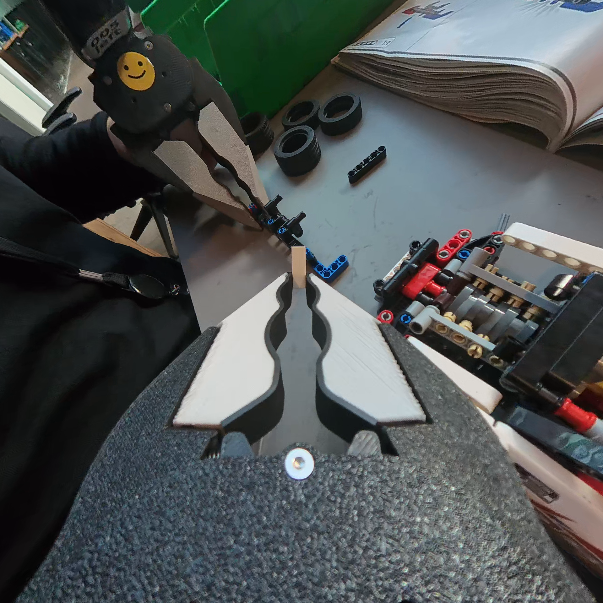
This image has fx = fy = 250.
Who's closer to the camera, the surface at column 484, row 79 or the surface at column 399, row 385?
The surface at column 399, row 385.
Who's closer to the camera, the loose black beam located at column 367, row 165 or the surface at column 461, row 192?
The surface at column 461, row 192.
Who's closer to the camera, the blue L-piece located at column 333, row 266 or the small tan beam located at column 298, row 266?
The small tan beam.
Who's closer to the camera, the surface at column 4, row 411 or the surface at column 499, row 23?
The surface at column 4, row 411.
